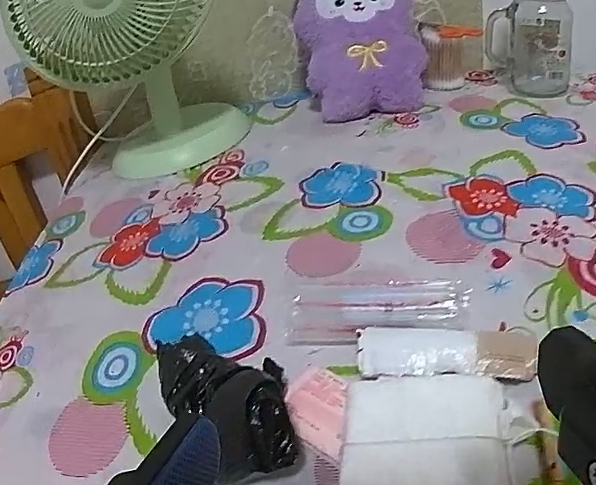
<question>So how far away from us is the spot at (521, 52) in this picture?</question>
<answer>Roughly 52.4 cm from the viewpoint.</answer>
<question>Locate a green fan with one point.</question>
<answer>(115, 0)</answer>
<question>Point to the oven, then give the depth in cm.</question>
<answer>I don't see the oven anywhere in the frame.</answer>
<question>I need to know: is the spot at (68, 18) nearer the camera than the spot at (310, 354) is? Answer yes or no.</question>
<answer>No</answer>
<question>Find the swab tub and give the pixel.</question>
<answer>(444, 59)</answer>
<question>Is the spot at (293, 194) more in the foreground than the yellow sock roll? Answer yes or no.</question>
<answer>I can't answer that: there isn't a yellow sock roll in the photo.</answer>
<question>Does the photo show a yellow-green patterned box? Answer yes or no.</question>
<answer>No</answer>
<question>Give me the range from the camera to the white-and-tan packet.</question>
<answer>Its depth is about 23.6 cm.</answer>
<question>Find a pink packet. Give the pixel, then the depth in cm.</question>
<answer>(317, 399), 24.3 cm</answer>
